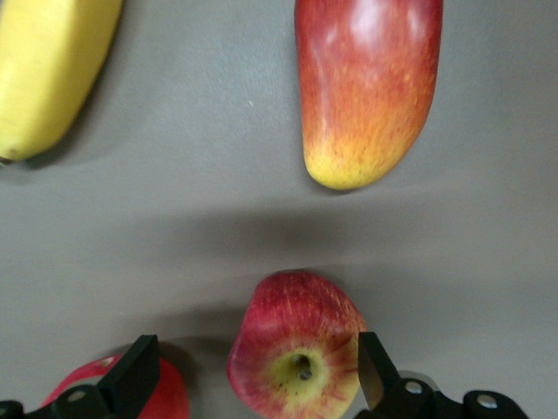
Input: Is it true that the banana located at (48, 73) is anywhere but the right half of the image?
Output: yes
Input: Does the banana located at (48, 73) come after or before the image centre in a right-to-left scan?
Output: after
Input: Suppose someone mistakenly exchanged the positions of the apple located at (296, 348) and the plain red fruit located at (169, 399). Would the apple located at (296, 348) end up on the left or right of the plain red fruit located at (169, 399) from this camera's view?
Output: left
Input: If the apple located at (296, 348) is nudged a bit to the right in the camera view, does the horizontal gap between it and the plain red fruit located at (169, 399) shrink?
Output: no
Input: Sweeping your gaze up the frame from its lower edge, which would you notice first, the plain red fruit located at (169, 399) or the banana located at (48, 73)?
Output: the plain red fruit
